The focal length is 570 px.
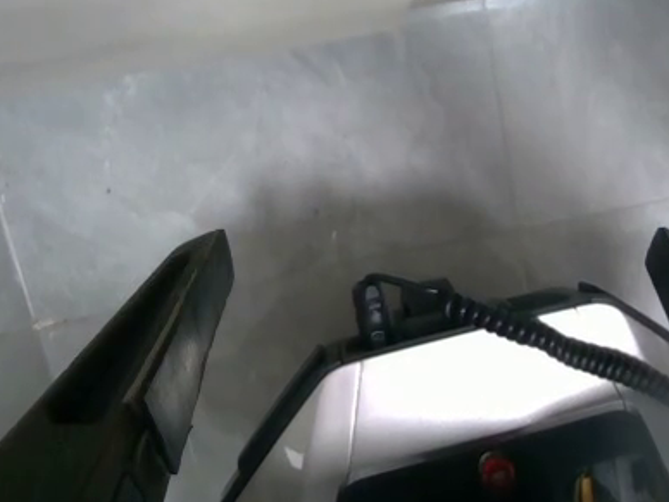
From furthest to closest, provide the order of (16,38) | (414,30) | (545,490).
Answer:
(414,30) → (545,490) → (16,38)

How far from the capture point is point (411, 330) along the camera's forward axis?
1.487 feet

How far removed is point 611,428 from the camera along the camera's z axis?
43.5 cm

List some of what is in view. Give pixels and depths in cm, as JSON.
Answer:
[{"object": "grey tiled floor", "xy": [369, 149], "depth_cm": 65.5}]

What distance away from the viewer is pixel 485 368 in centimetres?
42.9

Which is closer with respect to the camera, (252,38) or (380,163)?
(252,38)

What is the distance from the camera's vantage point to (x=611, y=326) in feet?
1.417

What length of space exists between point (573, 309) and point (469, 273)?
242 mm

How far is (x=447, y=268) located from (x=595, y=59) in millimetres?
308

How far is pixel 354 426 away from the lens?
43.9cm

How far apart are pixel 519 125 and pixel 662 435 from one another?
0.380 meters

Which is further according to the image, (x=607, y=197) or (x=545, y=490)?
(x=607, y=197)

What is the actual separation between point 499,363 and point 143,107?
469mm

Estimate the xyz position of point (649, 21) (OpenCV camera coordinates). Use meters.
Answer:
(0.380, -0.279, 0.646)

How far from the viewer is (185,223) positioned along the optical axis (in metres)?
0.661

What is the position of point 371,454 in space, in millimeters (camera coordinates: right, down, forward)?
(29, 162, 439)

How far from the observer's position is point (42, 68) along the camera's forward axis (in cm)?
45.8

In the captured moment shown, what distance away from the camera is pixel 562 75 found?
649 mm
